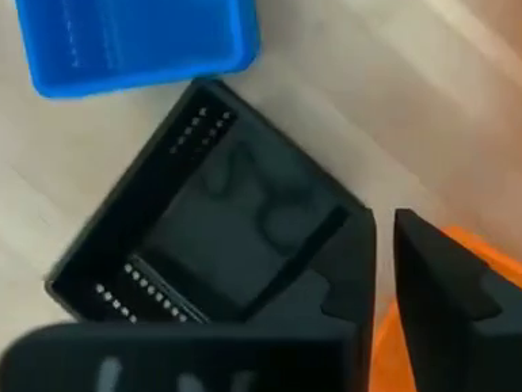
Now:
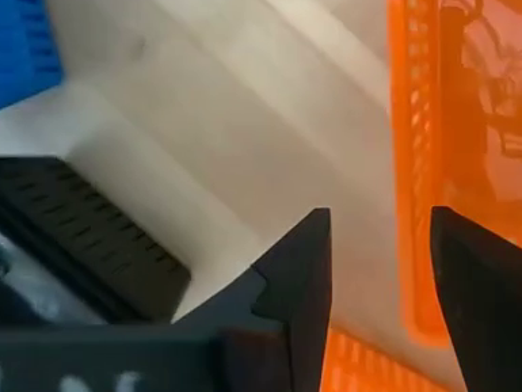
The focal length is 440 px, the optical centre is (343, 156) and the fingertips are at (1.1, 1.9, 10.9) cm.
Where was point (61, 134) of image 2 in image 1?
[254, 94]
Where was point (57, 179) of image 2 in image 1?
[255, 118]
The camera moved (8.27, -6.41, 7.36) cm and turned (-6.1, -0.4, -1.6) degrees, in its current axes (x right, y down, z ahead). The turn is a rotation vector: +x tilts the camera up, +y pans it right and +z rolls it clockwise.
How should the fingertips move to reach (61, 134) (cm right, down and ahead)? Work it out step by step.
Match in image 1: (254, 94)
Lens distortion: small
With the camera's turn undone = (254, 94) rotated by (6.1, 0.4, 1.6) degrees = (258, 43)
Shift in x = 258 - 61 = 197 px
Pixels from centre = 258 - 343 = -85 px
Depth = (focal length * move right - pixels from centre * move ahead) / shift = (440 * 8.27 - (-85) * 7.36) / 197 = (3638.8 - (-625.6)) / 197 = 4264.4 / 197 = 21.6 cm
Right of the camera = (x - centre x) * depth / focal length = (61 - 343) * 21.6 / 440 = -13.8 cm
Down from the camera = (y - centre y) * depth / focal length = (134 - 156) * 21.6 / 440 = -1.1 cm
From the fingertips = (right, down, depth) - fingertips = (-13.8, -1.1, 21.6) - (1.1, 1.9, 10.9) = (-14.9, -3.0, 10.7) cm
Would the fingertips close on that exact spot? no
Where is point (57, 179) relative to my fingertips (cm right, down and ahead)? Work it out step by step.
Match in image 1: (255, 118)
Lens distortion: small
With the camera's turn undone = (255, 118) rotated by (6.1, 0.4, 1.6) degrees = (259, 68)
Shift in x = 259 - 57 = 202 px
Pixels from centre = 259 - 343 = -84 px
Depth = (focal length * move right - pixels from centre * move ahead) / shift = (440 * 8.27 - (-84) * 7.36) / 202 = (3638.8 - (-618.24)) / 202 = 4257.04 / 202 = 21.1 cm
Right of the camera ≈ -13.9 cm
Down from the camera ≈ 1.1 cm
From the fingertips = (right, down, depth) - fingertips = (-13.9, 1.1, 21.1) - (1.1, 1.9, 10.9) = (-15.0, -0.8, 10.2) cm
Would the fingertips close on that exact spot? no
